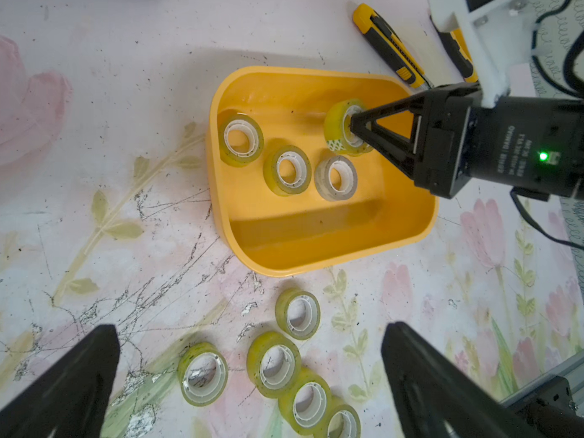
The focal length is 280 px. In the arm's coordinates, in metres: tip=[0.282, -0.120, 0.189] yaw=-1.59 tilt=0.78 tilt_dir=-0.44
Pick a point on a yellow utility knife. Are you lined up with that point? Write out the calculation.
Yellow utility knife: pixel (377, 32)
Spot straight below the gripper: (178, 284)
Offset right in the image ≈ 0.239 m
Offset up in the image ≈ 0.291 m
Image right, in the arm's axes = (cos(yaw), sin(yaw)) = (cos(-1.59), sin(-1.59)) = (-0.019, -1.000)
Image up, in the arm's axes = (-sin(yaw), cos(yaw)) = (1.000, -0.019)
Move = offset right × image right + offset up × image up = 0.239 × (-0.019, -1.000) + 0.291 × (1.000, -0.019) = (0.286, -0.245) m
Target = tip + move = (0.282, -0.120) + (0.286, -0.245) = (0.568, -0.365) m
Distance to move = √(0.286² + (-0.245)²) = 0.377 m
Lined up (within 0.02 m)? 0.377 ≥ 0.02, so no
